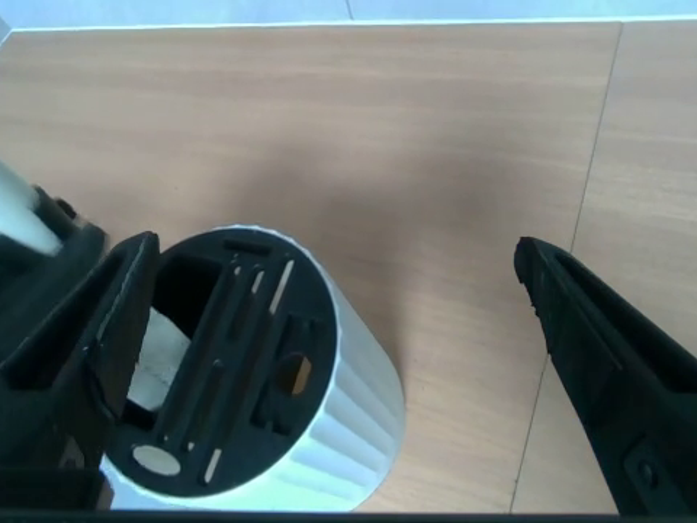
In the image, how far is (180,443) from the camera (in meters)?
0.219

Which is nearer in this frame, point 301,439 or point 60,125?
point 301,439

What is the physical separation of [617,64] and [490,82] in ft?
0.398

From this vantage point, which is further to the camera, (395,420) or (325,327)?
(395,420)

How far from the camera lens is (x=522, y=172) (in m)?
0.483

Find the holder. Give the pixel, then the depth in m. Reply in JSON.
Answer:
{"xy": [337, 392], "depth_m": 0.229}

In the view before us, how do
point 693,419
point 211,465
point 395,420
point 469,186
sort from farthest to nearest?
point 469,186
point 395,420
point 211,465
point 693,419

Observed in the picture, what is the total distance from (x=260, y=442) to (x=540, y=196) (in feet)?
1.188

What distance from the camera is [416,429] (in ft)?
1.281

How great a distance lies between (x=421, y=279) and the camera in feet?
1.481

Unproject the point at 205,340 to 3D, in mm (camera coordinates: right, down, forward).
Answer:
(-74, 41, 242)

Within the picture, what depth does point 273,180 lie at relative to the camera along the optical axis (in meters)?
0.569

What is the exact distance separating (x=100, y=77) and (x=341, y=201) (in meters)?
0.566

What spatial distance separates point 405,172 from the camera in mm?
521

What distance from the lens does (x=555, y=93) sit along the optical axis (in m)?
0.516

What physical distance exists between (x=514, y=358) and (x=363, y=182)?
24.2cm

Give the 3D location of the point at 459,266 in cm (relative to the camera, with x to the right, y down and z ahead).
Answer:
(10.1, 0.5, 44.9)

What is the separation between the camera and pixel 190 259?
269 millimetres
